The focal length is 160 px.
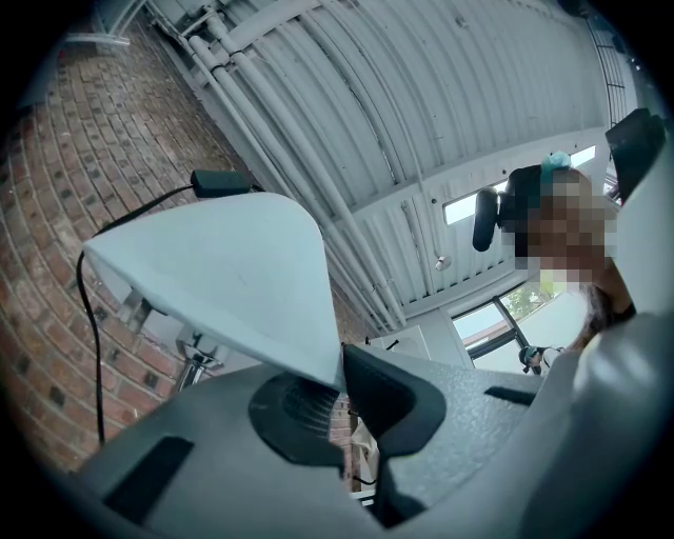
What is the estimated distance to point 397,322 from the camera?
7.351 feet

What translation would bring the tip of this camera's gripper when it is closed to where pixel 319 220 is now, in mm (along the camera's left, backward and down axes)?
(152, -1085, -412)

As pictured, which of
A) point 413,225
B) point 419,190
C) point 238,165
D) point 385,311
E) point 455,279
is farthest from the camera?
point 455,279

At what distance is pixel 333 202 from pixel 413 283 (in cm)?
174.2

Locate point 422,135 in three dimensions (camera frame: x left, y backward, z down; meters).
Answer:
(-0.751, -1.075, -1.174)

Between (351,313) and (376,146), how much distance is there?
164.1cm

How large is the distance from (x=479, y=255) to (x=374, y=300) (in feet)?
5.774

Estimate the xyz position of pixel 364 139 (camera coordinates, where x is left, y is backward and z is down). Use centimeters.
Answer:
(-22.9, -114.5, -109.8)

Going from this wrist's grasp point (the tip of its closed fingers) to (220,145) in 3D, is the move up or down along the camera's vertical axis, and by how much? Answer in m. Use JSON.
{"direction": "up", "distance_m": 0.832}

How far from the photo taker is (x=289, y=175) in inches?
37.98

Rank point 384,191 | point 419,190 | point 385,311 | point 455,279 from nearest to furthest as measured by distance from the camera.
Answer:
point 419,190 < point 384,191 < point 385,311 < point 455,279

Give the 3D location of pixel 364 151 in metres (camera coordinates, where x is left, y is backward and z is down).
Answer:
(-0.233, -1.207, -1.018)

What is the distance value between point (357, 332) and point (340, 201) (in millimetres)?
1284

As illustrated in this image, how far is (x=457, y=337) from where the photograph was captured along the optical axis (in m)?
1.825

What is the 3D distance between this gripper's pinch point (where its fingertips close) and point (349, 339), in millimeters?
1379

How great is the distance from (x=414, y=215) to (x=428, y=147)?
0.684m

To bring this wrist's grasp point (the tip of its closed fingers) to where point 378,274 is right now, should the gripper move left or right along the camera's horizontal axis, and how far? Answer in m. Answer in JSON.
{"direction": "right", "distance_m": 0.391}

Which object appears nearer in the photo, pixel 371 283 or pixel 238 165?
pixel 238 165

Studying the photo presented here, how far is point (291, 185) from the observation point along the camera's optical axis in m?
1.034

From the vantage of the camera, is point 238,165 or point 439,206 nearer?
point 238,165

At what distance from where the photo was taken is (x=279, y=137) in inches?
43.86

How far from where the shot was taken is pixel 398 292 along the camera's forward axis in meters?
2.312

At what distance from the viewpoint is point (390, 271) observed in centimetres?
204.6

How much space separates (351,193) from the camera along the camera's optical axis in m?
1.445

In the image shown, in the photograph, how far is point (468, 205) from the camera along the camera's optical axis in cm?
109.0

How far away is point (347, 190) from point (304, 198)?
0.533 meters

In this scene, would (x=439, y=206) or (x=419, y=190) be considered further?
(x=439, y=206)
